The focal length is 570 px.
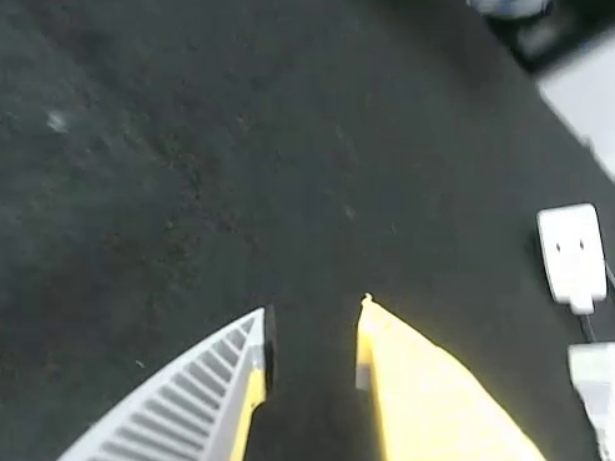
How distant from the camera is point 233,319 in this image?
0.658ft

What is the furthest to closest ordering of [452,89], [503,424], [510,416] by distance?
[452,89], [510,416], [503,424]

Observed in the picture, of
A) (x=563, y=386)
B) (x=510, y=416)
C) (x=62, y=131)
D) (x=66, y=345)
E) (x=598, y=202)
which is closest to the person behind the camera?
(x=66, y=345)

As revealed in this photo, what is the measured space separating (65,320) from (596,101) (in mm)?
1520

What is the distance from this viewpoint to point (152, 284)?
0.188 metres

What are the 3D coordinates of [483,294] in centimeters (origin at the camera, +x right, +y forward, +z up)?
(8.8, 28.6, -3.2)

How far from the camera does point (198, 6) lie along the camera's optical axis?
0.242 metres

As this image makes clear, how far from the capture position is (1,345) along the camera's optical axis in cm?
15.8

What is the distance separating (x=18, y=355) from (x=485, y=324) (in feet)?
0.678

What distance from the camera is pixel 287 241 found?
0.226 metres

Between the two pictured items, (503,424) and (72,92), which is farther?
(72,92)

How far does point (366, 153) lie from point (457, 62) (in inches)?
4.77

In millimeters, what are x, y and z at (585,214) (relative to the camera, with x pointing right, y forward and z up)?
(153, 313, 9)

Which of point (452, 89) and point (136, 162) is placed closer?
point (136, 162)

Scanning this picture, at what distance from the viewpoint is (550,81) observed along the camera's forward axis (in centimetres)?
150.7

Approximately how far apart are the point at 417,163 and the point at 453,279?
0.203 feet

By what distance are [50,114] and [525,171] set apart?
27.4 cm

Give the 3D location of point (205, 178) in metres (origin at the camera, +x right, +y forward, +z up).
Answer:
(-0.039, 0.214, 0.020)

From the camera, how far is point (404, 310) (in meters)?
0.250

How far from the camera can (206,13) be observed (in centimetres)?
24.3

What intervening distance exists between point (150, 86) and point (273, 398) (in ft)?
0.404

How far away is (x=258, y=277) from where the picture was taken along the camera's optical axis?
21.2 centimetres

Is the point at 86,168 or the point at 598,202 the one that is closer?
the point at 86,168
